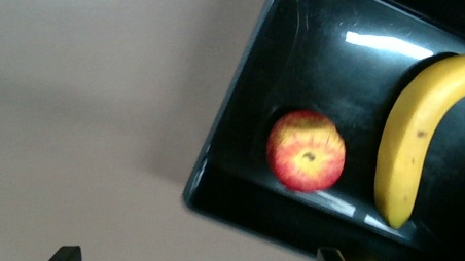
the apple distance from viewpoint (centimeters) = 34.1
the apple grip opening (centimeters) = 6.8
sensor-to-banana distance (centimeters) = 35.8
